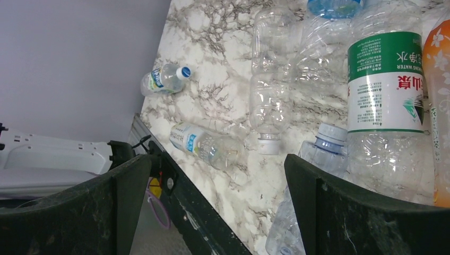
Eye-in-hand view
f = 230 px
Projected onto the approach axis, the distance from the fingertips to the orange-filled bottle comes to 85 millimetres.
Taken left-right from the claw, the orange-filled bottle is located 178 millimetres right.
